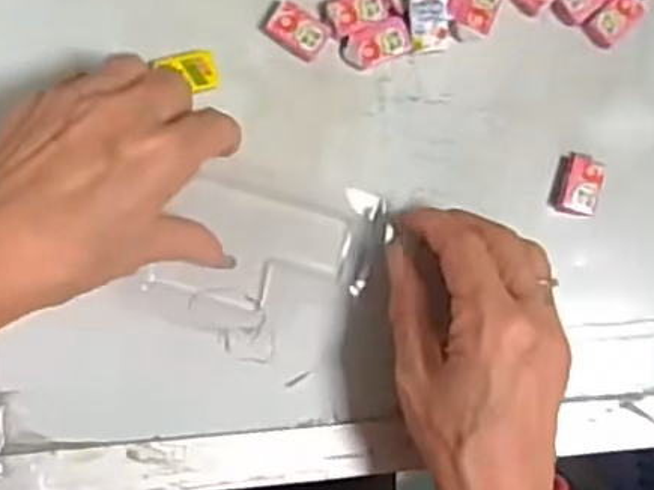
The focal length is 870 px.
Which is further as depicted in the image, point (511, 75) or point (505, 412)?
point (511, 75)

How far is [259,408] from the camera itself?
1.261 ft

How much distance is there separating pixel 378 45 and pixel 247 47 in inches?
2.31

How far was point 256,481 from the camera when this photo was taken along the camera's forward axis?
1.253 ft

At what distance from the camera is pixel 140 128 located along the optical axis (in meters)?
0.31

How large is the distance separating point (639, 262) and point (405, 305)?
135mm

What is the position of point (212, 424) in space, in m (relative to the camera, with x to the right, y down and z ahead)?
(-0.051, 0.080, 0.380)

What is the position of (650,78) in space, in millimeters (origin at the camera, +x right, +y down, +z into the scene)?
(153, -79, 419)

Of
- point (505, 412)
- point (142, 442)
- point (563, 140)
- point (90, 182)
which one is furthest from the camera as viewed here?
point (563, 140)

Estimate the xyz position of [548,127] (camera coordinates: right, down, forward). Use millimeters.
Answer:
(104, -55, 414)

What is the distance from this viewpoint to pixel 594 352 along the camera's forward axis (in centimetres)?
41.4

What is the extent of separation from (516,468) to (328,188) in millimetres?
147

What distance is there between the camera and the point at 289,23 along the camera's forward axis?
0.39 metres

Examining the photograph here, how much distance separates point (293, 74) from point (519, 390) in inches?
6.70

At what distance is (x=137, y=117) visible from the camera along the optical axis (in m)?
0.31

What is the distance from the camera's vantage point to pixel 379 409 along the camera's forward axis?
0.39m

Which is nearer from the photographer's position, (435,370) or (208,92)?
(435,370)

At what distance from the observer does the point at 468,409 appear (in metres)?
0.33

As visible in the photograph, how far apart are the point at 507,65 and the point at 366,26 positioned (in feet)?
0.23

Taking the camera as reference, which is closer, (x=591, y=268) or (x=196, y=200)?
(x=196, y=200)

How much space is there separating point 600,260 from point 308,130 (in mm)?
154

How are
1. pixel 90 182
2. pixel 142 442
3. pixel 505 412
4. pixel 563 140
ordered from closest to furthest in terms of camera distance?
1. pixel 90 182
2. pixel 505 412
3. pixel 142 442
4. pixel 563 140

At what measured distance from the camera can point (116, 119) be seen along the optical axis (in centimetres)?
30.4
